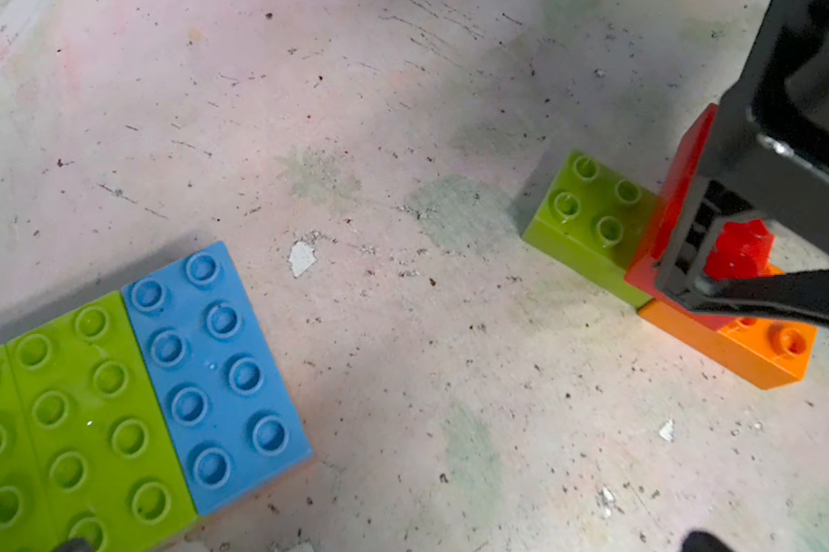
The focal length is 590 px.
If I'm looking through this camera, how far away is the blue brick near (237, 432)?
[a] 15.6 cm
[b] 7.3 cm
a

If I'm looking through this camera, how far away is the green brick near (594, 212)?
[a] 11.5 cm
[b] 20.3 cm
b

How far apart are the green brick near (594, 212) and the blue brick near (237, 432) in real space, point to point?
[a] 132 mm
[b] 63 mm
a

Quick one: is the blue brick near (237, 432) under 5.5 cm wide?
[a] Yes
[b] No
a

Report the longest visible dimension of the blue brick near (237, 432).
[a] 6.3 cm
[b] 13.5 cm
a

